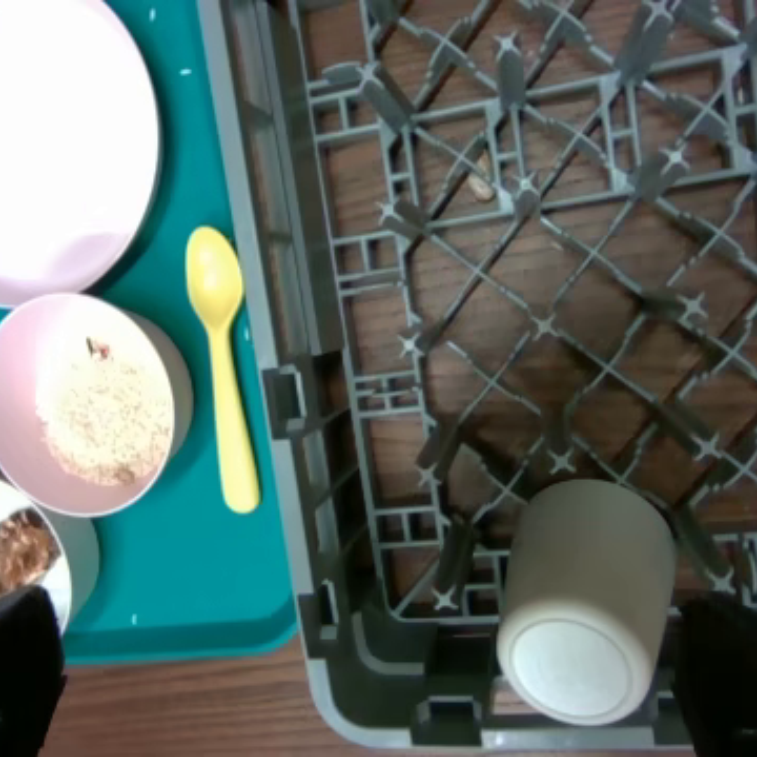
**Looking at this wrist camera image, in which direction, left or right, would the teal tray at (192,598) have to be shifted to sit in line with the gripper?**
Right.

**Is the white cup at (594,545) located left of the jaws in this frame? Yes or no?**
No.

**Hey, the place where the teal tray at (192,598) is: how would the grey rack at (636,282) have to move to get there, in the camera's left/right, up/down and forward/back? No need to be exact.**
23 cm to the left / 18 cm down / 9 cm forward.

**Tell me whether the teal tray at (192,598) has to head closer to the camera or farther from the camera to reach the white cup.**
Closer.

